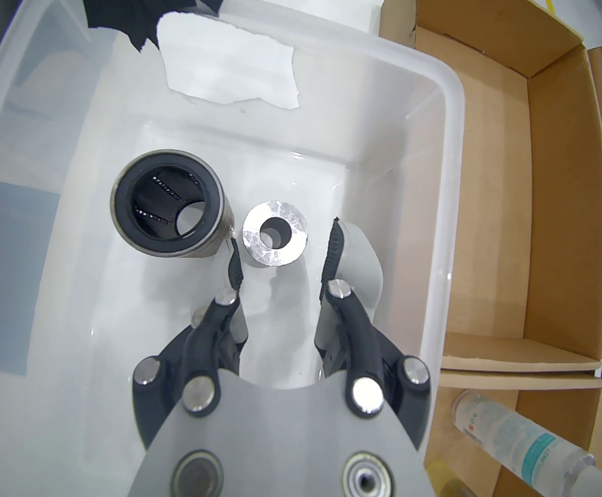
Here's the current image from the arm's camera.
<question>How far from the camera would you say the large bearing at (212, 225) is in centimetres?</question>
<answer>10.6 cm</answer>
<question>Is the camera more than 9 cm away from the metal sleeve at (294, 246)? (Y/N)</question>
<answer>Y</answer>
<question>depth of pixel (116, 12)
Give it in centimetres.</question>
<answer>9.1 cm</answer>
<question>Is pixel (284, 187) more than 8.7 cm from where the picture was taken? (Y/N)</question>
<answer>Y</answer>
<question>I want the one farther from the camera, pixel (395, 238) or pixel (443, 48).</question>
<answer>pixel (443, 48)</answer>
